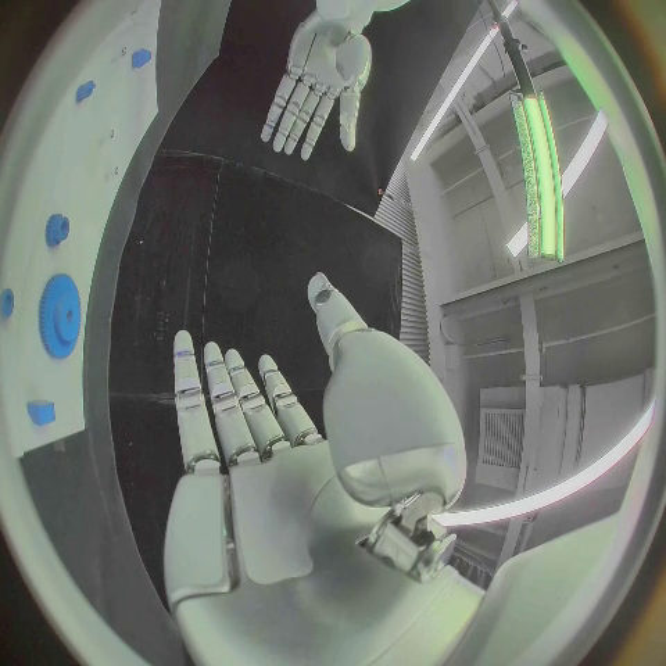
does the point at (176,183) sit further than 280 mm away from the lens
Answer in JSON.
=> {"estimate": true}
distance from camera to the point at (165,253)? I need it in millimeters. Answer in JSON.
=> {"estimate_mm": 535}
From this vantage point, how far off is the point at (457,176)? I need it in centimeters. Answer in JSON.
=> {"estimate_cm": 177.2}
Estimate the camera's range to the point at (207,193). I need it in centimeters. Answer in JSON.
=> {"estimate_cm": 59.6}
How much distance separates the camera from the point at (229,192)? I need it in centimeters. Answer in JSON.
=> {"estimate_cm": 63.9}
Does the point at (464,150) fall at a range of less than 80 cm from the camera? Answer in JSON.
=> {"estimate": false}
